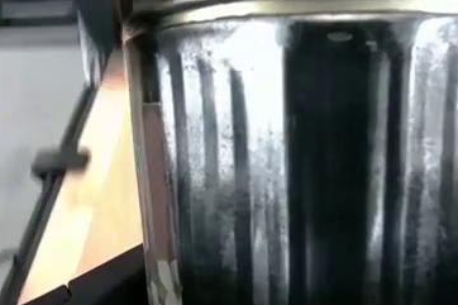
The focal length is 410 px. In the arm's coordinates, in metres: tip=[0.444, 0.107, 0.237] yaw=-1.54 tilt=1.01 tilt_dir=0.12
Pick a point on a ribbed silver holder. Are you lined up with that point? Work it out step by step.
Ribbed silver holder: pixel (332, 177)
Spot straight below the gripper: (316, 249)
Gap right in the image ~ 0.004 m
Gap up in the image ~ -0.013 m (as if seen from straight overhead; perspective puts the point's pixel above the landing spot)
Image right, in the arm's axes = (cos(yaw), sin(yaw)) = (cos(-1.54), sin(-1.54)) = (0.031, -1.000)
Image up, in the arm's axes = (-sin(yaw), cos(yaw)) = (1.000, 0.031)
Move = gap right * image right + gap up * image up = 0.004 * (0.031, -1.000) + (-0.013) * (1.000, 0.031) = (-0.013, -0.004) m
Target = tip + move = (0.444, 0.107) + (-0.013, -0.004) = (0.431, 0.103) m
Distance to move = sqrt((-0.013)**2 + (-0.004)**2) = 0.014 m
Lined up (within 0.02 m)? 0.014 < 0.02, so yes
